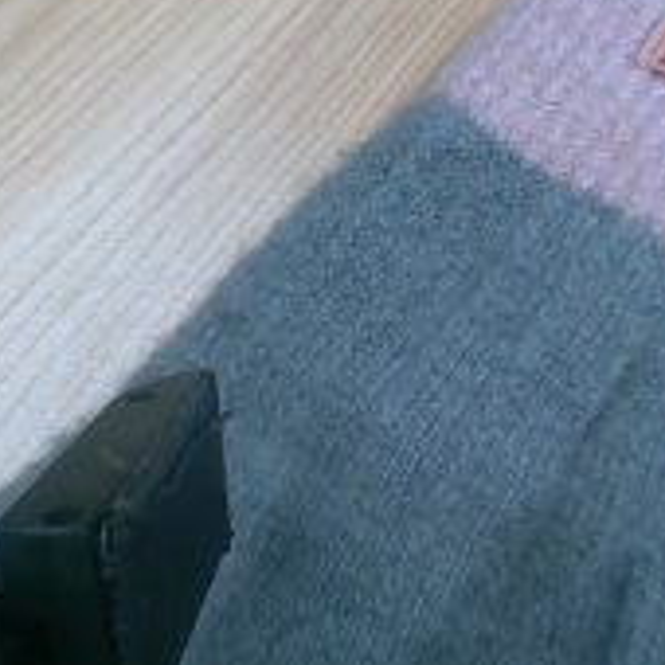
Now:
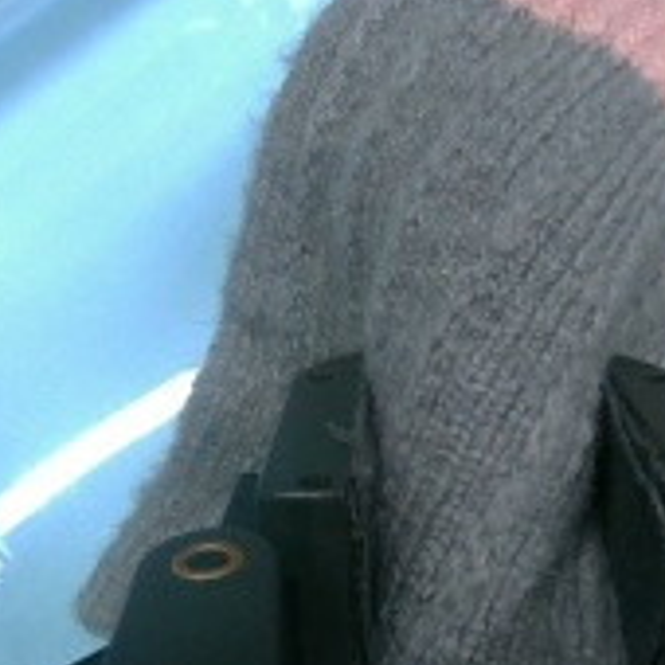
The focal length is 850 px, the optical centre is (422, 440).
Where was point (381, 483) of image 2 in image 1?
moved
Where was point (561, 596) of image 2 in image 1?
moved
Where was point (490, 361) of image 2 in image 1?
moved
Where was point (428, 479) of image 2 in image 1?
moved
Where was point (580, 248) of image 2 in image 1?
moved
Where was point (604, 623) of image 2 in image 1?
moved
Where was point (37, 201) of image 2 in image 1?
out of view
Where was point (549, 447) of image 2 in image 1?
moved
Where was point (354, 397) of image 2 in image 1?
on the gripper
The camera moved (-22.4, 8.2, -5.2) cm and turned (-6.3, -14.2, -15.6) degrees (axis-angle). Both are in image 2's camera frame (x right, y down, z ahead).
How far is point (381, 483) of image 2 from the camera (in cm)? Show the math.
Same point in image 1: it moved, so can't triangulate
Depth by eye ≈ 9.7 cm
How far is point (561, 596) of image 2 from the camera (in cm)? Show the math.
Same point in image 1: it moved, so can't triangulate
Depth by eye ≈ 9.7 cm
